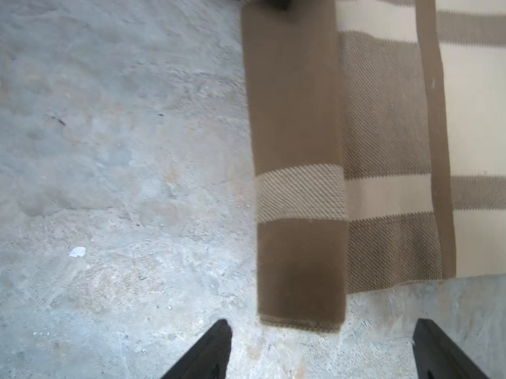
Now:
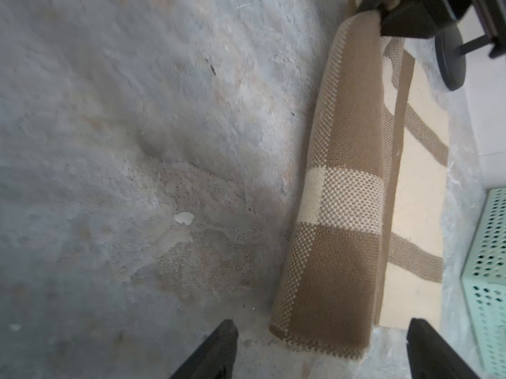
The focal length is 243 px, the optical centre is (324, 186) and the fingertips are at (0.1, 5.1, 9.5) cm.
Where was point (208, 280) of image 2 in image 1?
[115, 294]
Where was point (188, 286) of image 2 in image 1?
[99, 302]
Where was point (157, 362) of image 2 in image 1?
[91, 358]
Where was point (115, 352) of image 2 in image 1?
[57, 354]
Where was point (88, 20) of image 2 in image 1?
out of view
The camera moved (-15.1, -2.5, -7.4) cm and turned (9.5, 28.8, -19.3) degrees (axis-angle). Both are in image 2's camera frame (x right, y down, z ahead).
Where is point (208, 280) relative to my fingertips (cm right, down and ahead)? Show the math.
Same point in image 1: (115, 294)
Lens distortion: small
With the camera's turn undone = (115, 294) rotated by (-9.5, -28.8, 19.3) degrees = (-530, 303)
Disparity in x = -530 - 208 = -738 px
Pixels from centre = -530 - 324 = -854 px
Depth = (focal length * move right - pixels from centre * move ahead) / disparity = (243 * (-15.1) - (-854) * (-7.4)) / (-738) = (-3669.3 - 6319.6) / (-738) = -9988.9 / (-738) = 13.5 cm
Right of the camera ≈ -6.5 cm
Down from the camera ≈ 4.9 cm
From the fingertips = (right, down, depth) - fingertips = (-6.5, 4.9, 13.5) - (0.1, 5.1, 9.5) = (-6.6, -0.2, 4.0) cm
Between the fingers? no
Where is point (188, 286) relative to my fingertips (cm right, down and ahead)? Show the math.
Same point in image 1: (99, 302)
Lens distortion: small
With the camera's turn undone = (99, 302) rotated by (-9.5, -28.8, 19.3) degrees = (-667, 321)
Disparity in x = -667 - 188 = -855 px
Pixels from centre = -667 - 324 = -991 px
Depth = (focal length * move right - pixels from centre * move ahead) / disparity = (243 * (-15.1) - (-991) * (-7.4)) / (-855) = (-3669.3 - 7333.4) / (-855) = -11002.7 / (-855) = 12.9 cm
Right of the camera ≈ -7.2 cm
Down from the camera ≈ 5.0 cm
From the fingertips = (right, down, depth) - fingertips = (-7.2, 5.0, 12.9) - (0.1, 5.1, 9.5) = (-7.3, -0.1, 3.4) cm
Between the fingers? no
